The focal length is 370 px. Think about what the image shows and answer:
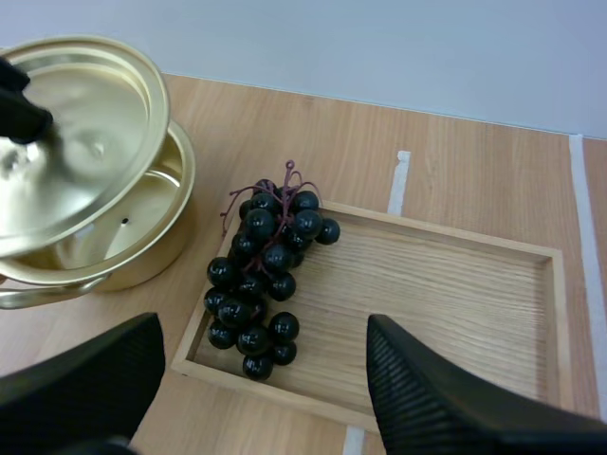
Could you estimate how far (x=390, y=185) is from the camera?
346 mm

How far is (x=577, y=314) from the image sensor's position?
0.921ft

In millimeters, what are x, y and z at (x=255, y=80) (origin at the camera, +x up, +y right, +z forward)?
(171, -57, 414)

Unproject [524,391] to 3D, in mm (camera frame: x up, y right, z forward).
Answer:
(-110, 150, 250)

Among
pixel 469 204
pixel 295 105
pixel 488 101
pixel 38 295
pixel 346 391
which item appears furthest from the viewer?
pixel 295 105

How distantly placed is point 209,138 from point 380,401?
341mm

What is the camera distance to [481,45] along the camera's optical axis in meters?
0.316

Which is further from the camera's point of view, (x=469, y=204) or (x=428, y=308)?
(x=469, y=204)

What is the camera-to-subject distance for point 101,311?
0.298 meters

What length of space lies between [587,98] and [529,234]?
5.48 inches

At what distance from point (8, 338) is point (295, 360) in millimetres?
231

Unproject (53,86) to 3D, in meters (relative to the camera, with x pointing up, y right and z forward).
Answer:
(0.093, -0.162, 0.234)

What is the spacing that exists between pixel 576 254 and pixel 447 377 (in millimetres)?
304

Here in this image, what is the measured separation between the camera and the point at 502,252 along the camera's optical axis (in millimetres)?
293

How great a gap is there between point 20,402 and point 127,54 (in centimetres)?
24.4

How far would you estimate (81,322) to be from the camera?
0.294 metres

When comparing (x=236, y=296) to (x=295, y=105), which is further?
(x=295, y=105)

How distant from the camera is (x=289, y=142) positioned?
14.85 inches

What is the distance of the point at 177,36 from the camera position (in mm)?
393

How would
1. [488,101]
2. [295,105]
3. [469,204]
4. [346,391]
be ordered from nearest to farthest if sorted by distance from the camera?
[346,391] < [469,204] < [488,101] < [295,105]

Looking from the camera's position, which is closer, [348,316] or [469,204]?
[348,316]

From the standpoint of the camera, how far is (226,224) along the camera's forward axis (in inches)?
13.14

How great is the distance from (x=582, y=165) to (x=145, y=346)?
40.6 centimetres
